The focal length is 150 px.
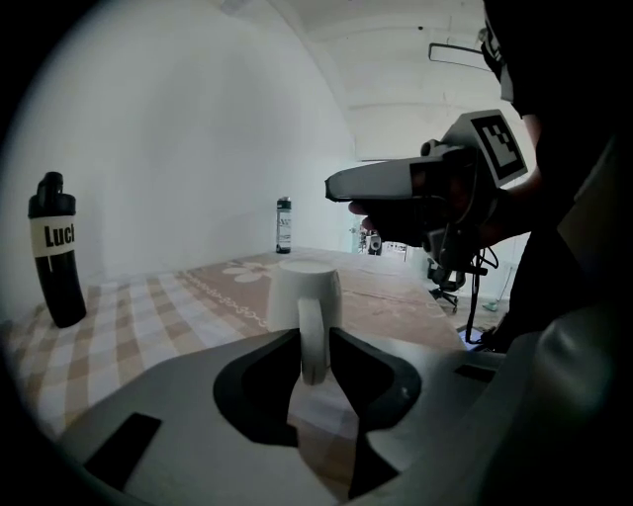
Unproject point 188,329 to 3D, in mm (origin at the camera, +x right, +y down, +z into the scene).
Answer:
(-166, 101, 144)

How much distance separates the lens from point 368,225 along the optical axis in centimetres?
16.7

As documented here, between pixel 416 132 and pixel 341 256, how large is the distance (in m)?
2.93

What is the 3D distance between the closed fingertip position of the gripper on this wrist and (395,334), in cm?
12.4

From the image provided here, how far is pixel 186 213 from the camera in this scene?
348mm

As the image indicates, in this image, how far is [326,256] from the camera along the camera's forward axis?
0.67 m

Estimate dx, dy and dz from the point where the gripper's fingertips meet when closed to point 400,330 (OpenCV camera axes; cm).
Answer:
(10.7, 5.5, 6.5)

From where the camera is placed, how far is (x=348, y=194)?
130 millimetres

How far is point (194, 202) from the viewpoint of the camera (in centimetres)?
36.4

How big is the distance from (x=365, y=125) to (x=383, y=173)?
3.12m

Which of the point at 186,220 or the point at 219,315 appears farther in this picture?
the point at 186,220

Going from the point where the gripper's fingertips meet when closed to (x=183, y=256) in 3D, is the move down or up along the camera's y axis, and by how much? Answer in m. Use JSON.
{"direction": "up", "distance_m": 0.041}

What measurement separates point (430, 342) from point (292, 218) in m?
0.82

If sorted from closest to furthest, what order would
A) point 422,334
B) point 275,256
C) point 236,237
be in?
point 422,334 → point 236,237 → point 275,256

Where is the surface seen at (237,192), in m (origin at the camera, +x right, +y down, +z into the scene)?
(-0.297, -0.227, 0.502)

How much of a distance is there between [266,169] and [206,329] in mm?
668

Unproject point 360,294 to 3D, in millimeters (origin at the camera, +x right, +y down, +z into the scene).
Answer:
(91, 87, 294)

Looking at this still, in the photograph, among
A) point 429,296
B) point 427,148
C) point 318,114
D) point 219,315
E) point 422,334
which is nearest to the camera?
point 427,148

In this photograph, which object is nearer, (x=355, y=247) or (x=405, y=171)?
(x=405, y=171)

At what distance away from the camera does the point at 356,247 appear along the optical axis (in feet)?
7.63

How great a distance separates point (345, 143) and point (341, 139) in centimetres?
17.4

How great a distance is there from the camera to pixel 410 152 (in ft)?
6.79

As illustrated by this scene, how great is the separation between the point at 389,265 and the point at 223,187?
2.217 ft

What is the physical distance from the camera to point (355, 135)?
2235 millimetres

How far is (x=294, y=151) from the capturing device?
76.9 cm

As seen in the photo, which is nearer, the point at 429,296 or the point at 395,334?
the point at 395,334

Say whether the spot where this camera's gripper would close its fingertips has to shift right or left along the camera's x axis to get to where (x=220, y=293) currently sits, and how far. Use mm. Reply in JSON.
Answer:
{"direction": "left", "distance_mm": 196}
